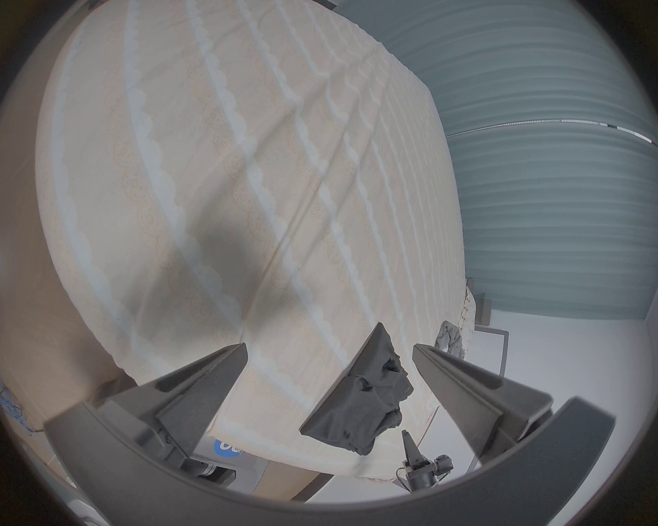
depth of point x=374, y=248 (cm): 26.9
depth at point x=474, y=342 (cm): 122.3
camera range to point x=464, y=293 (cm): 118.3
